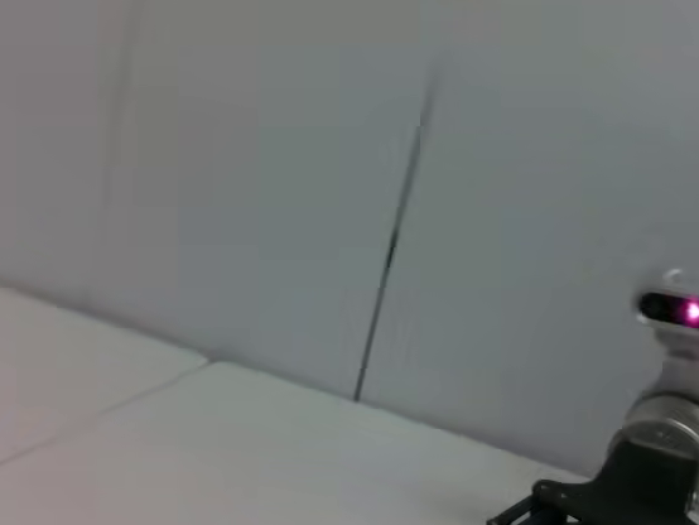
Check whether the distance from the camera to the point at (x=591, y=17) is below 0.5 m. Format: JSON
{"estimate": false}
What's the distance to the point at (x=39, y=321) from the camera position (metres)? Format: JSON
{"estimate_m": 0.931}
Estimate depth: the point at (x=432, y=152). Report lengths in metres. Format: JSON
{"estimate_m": 0.840}
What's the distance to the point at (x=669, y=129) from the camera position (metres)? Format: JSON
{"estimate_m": 0.774}
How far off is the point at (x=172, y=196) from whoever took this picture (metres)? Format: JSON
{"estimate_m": 0.941}
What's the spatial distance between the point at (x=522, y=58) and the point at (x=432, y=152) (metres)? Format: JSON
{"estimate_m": 0.131}
